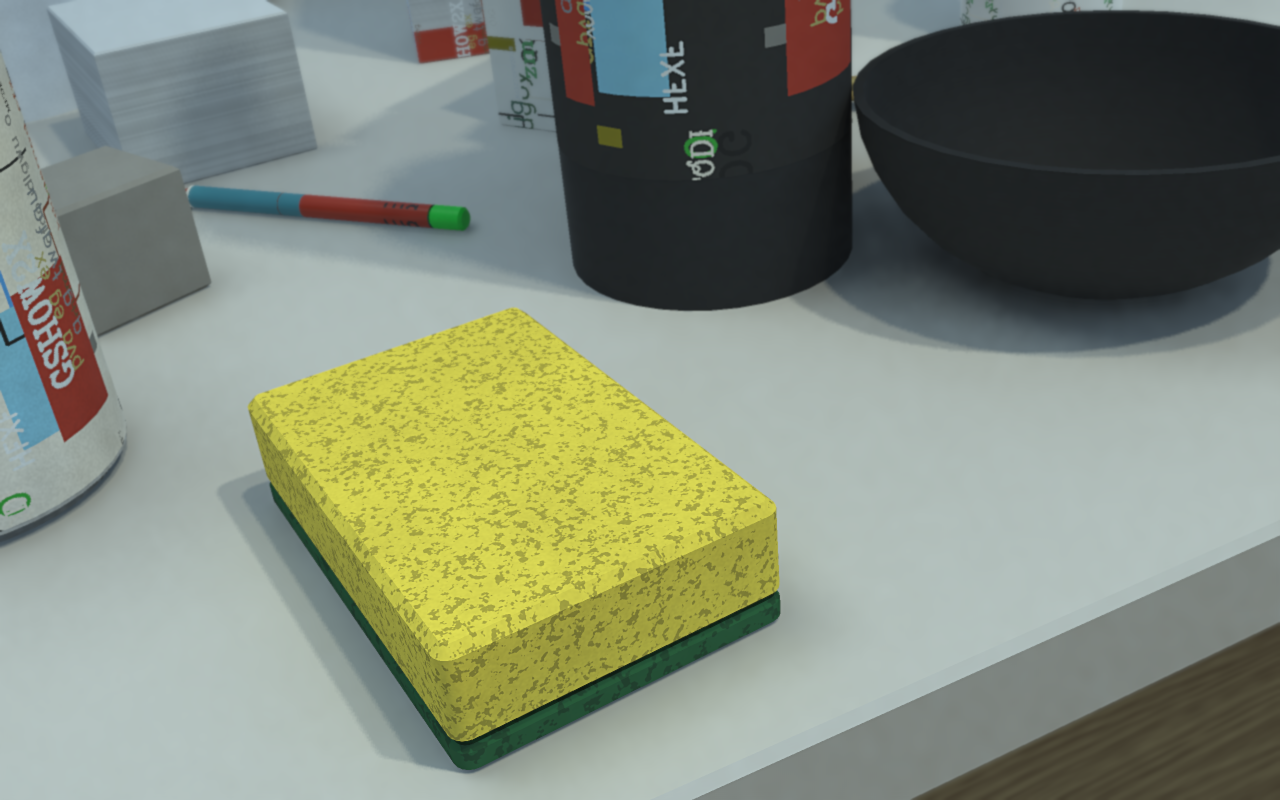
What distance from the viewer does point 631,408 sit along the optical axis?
0.280 meters

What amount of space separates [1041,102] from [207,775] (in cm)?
32.3

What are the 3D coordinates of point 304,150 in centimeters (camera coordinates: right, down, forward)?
(-13.4, -9.9, 52.6)

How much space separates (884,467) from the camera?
0.303 metres

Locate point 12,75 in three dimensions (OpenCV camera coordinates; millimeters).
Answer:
(-278, -144, 585)

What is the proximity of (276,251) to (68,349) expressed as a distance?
14.1cm

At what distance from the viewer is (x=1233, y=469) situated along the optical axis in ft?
0.954

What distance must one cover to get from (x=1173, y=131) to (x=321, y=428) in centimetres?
28.2

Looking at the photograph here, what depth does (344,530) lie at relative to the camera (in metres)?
0.253

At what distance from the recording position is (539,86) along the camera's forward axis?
51.4 centimetres

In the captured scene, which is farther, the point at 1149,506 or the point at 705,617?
the point at 1149,506

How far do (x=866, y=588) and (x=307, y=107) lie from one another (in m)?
0.344

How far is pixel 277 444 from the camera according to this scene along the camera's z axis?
28.3 centimetres

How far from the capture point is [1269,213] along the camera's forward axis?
0.314 metres

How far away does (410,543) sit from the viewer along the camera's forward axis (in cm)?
24.6

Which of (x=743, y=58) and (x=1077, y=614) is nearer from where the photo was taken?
(x=1077, y=614)

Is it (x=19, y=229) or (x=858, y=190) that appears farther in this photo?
(x=858, y=190)
